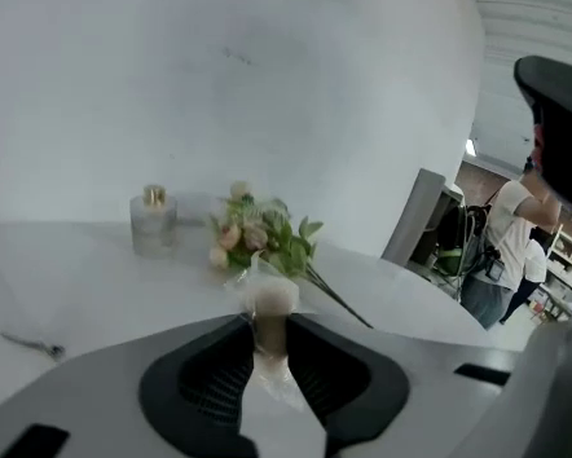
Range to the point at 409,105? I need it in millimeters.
579 mm
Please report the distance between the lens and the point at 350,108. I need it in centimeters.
44.3 cm
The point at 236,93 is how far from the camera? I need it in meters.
0.292 m
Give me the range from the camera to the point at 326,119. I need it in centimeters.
42.3 cm
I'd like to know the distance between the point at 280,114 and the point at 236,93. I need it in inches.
3.9 in
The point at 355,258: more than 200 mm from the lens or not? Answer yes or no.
yes
